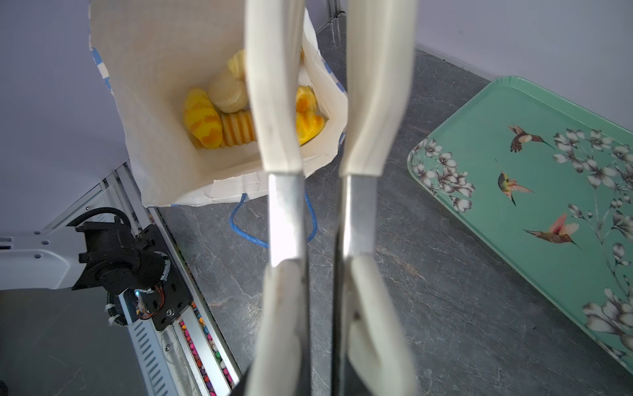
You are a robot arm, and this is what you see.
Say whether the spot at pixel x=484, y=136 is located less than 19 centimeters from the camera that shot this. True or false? false
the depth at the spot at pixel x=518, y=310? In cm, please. It's about 31.4 centimeters away.
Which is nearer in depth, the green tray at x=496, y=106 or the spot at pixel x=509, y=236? The spot at pixel x=509, y=236 is closest.
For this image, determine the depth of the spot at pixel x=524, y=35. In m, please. 0.418 meters or so.
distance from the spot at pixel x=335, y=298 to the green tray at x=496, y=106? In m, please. Roughly 0.544 meters.
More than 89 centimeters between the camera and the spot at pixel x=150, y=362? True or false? false
